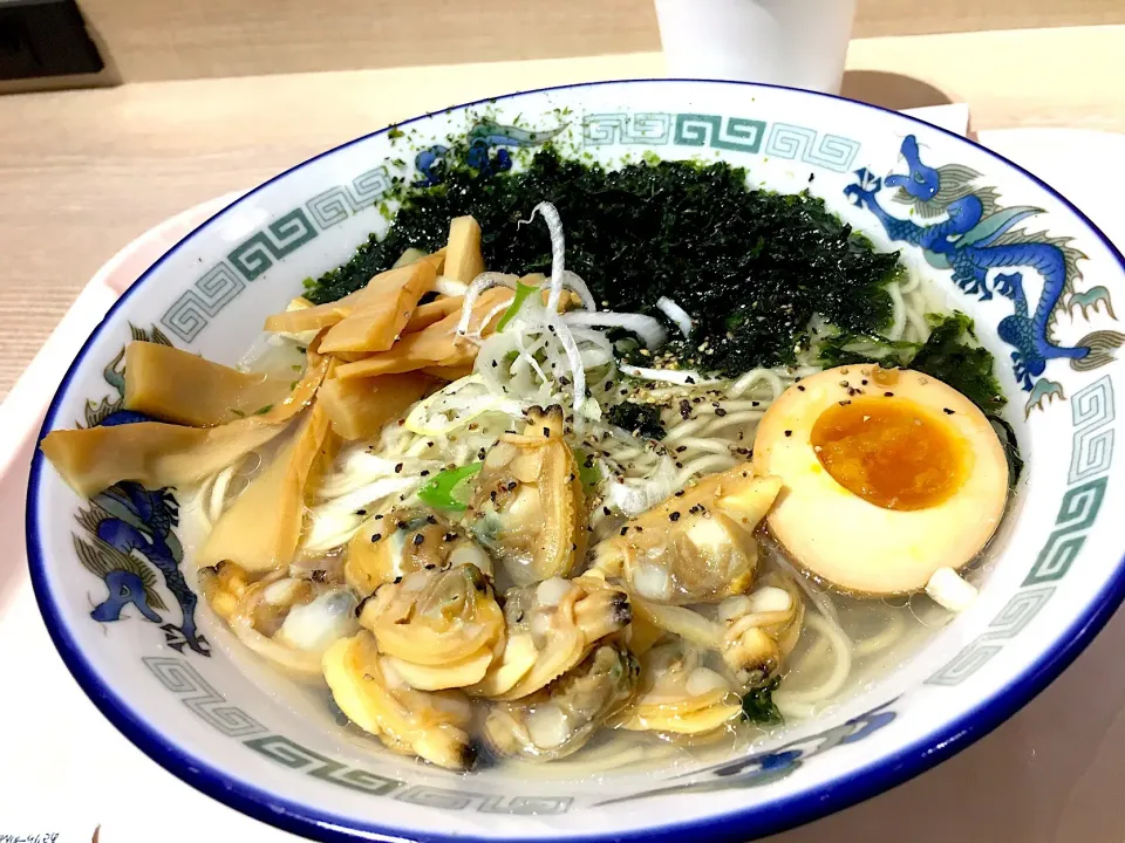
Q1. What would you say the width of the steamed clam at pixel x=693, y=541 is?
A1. 1.9 centimetres

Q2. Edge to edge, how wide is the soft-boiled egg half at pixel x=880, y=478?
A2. 4.4 centimetres

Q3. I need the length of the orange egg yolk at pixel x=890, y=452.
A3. 2.8 centimetres

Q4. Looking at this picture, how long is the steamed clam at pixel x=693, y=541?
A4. 3.2 centimetres

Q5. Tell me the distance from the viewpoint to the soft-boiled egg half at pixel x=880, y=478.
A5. 17.7 centimetres

